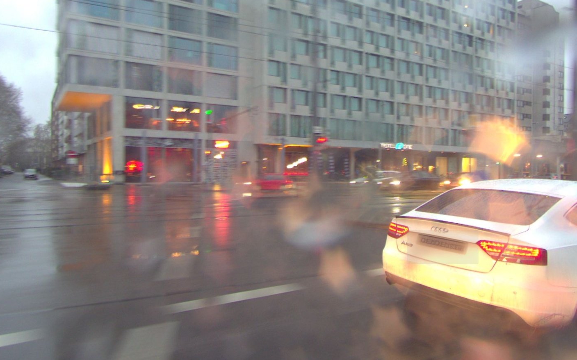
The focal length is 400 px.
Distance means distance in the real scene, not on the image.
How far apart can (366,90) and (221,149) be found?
68.1 ft

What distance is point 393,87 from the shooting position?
2167 inches

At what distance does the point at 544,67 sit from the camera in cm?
935

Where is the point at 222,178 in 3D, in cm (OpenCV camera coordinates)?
(-727, -19, 4354)

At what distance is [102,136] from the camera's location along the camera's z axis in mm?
40536

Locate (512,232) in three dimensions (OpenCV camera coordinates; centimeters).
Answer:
(179, 41, 346)

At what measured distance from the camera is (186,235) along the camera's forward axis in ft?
27.1

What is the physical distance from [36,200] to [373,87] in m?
40.6

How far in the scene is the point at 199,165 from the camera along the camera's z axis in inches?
1651

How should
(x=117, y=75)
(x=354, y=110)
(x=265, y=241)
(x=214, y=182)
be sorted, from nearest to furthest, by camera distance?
(x=265, y=241) < (x=117, y=75) < (x=214, y=182) < (x=354, y=110)

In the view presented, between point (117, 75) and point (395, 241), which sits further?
point (117, 75)

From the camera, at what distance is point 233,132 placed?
44.0 metres

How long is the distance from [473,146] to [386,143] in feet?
133

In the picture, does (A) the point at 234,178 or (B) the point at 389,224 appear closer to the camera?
(B) the point at 389,224

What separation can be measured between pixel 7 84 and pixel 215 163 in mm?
20418

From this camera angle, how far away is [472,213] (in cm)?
330

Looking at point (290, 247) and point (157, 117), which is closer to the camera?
point (290, 247)

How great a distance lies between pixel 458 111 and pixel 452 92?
0.66 metres

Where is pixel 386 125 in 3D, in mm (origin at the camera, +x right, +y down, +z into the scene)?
(12912, -7023, 55149)

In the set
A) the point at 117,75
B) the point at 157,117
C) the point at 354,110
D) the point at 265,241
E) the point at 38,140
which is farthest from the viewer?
the point at 354,110

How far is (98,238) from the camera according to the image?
32.3 meters

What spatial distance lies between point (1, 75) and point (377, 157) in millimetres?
35375

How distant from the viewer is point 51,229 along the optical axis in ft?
101
